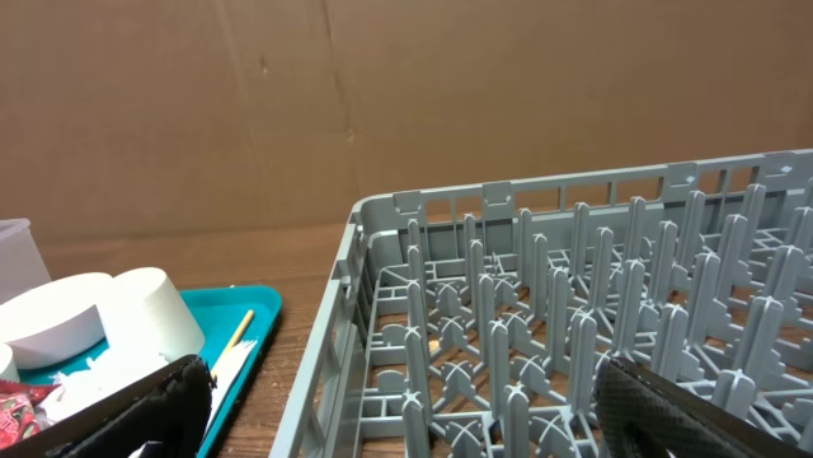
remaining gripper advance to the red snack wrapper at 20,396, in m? about 0.146 m
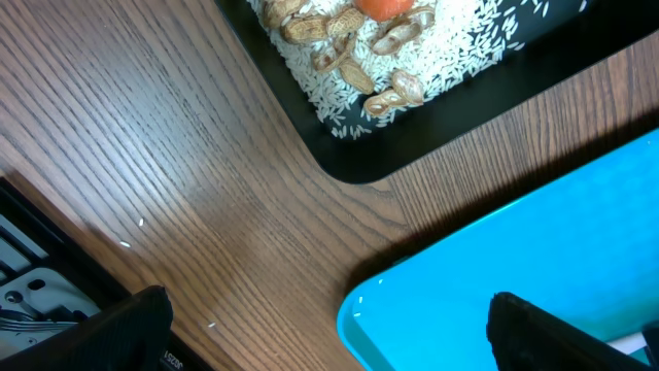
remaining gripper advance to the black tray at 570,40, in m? about 0.117 m
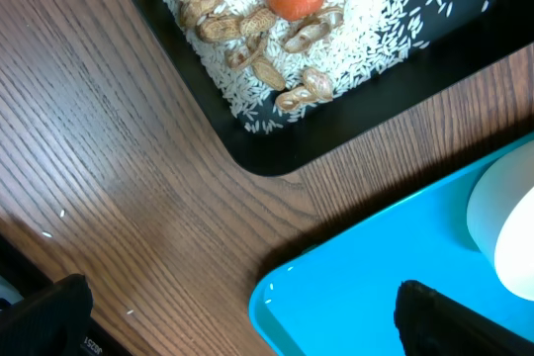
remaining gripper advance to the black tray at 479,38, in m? about 0.117 m
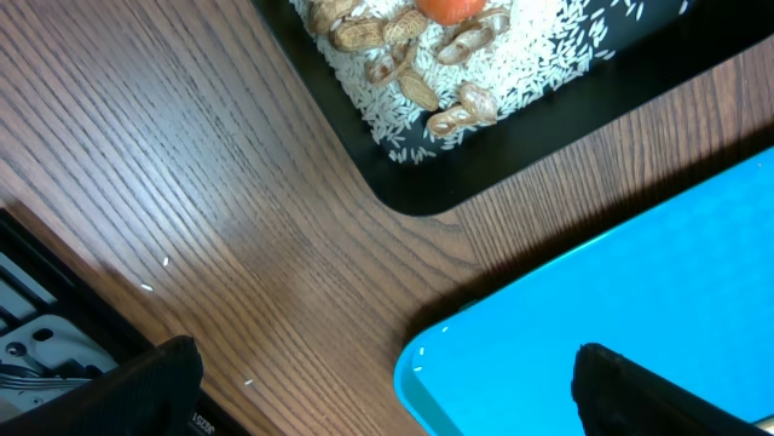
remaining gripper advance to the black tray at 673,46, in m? about 0.118 m
